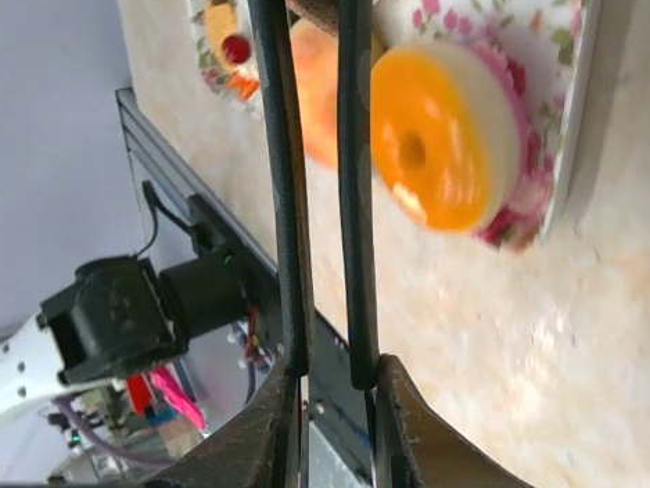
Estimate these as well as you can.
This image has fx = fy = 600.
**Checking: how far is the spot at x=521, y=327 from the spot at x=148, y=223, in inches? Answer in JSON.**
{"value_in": 24.3}

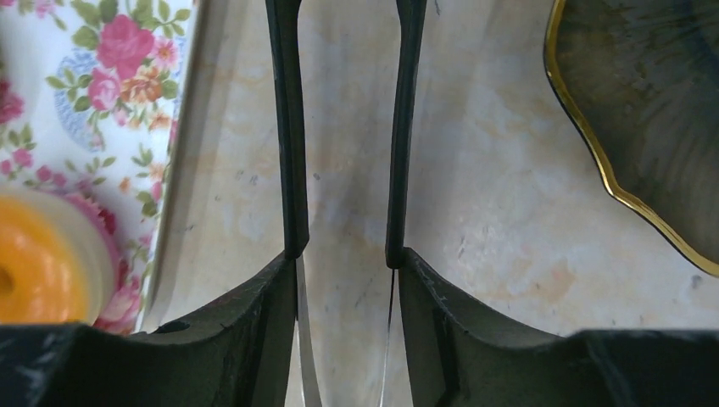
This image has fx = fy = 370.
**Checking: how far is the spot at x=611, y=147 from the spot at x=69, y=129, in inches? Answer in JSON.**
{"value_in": 8.6}

